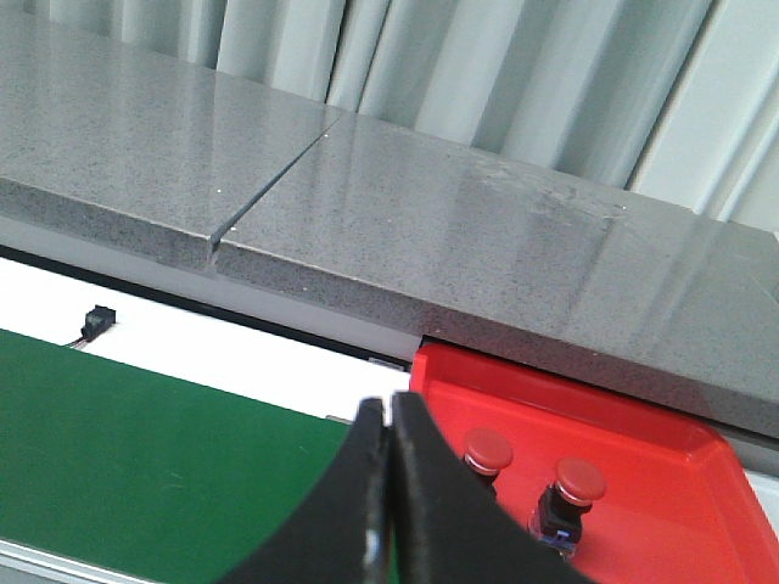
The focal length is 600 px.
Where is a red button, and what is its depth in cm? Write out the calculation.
Location: (579, 479)
Endpoints: (558, 481), (605, 481)
Size in pixels = 605 − 558 = 47 px
Actual size ≈ 3.5 cm
Depth = focal length × actual size ÷ size in pixels = 600 × 3.5 ÷ 47 = 44.7 cm
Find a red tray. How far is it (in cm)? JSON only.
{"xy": [679, 517], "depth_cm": 52.6}
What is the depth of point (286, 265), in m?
0.578
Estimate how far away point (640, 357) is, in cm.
57.1
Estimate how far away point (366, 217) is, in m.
0.710
